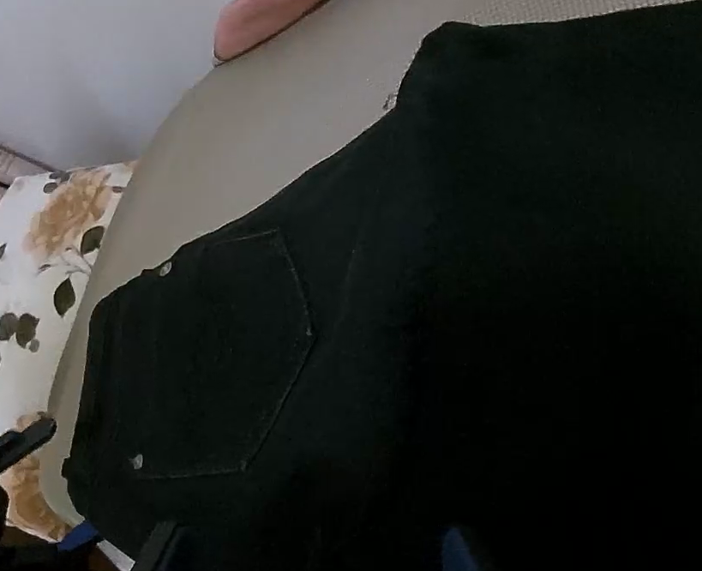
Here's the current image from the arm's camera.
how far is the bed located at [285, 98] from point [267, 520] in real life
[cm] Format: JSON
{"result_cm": 32}
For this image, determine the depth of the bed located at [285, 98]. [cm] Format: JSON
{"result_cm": 39}
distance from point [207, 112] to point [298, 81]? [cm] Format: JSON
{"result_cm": 24}
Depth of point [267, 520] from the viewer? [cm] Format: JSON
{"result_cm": 16}
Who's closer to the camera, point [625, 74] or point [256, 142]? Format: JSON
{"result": "point [625, 74]"}
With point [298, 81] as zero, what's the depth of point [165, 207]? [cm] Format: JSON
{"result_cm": 14}
